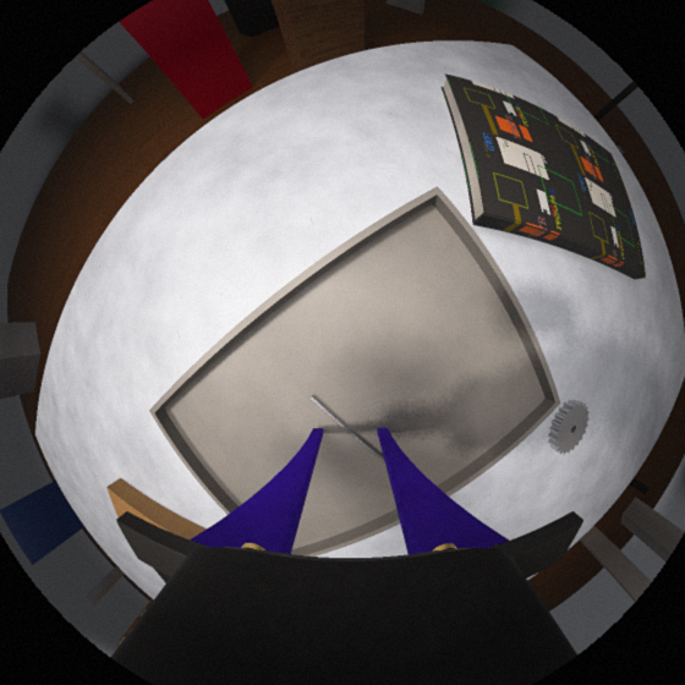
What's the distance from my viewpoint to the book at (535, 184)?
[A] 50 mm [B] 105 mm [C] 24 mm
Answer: B
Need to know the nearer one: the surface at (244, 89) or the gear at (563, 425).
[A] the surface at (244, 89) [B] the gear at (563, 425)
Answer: B
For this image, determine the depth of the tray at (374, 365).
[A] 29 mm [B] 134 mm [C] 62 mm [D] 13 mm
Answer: B
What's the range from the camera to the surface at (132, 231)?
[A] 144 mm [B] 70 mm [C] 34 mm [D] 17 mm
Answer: A
